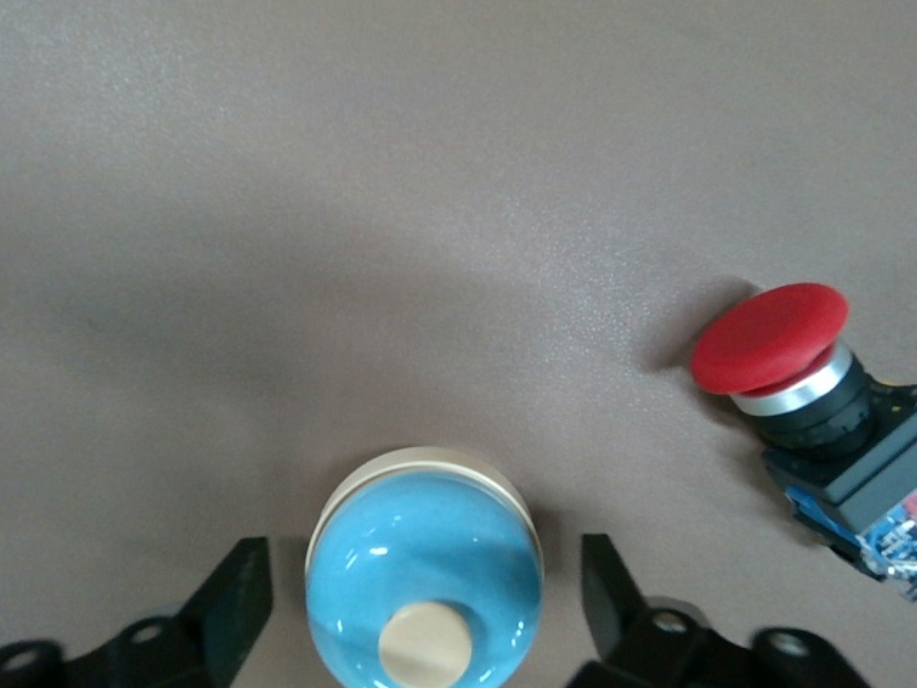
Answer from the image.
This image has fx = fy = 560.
If you number the objects in this photo along a horizontal line so that the red mushroom push button @ <795, 374> gets a smaller number than the bell @ <431, 561>, do you start counting from the left or right?
[1] left
[2] right
Answer:
2
If the image were spun a whole turn in its own plane, would the red mushroom push button @ <795, 374> lie to the right or left of the bell @ <431, 561>?
[1] left
[2] right
Answer:
2
